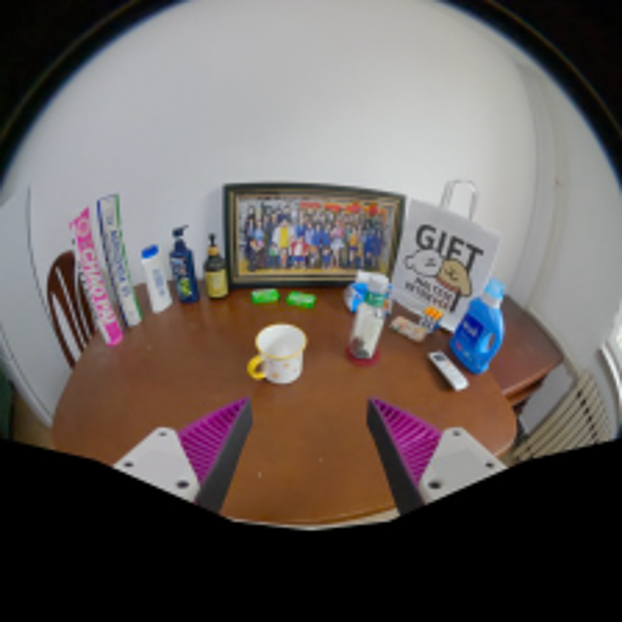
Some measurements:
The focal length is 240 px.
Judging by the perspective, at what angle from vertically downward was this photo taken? roughly 55°
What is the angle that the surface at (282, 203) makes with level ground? roughly 79°
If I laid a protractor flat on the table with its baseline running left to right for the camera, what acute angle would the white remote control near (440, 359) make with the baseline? roughly 77°
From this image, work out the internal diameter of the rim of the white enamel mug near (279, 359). roughly 8.7 cm
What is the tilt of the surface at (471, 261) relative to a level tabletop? roughly 88°
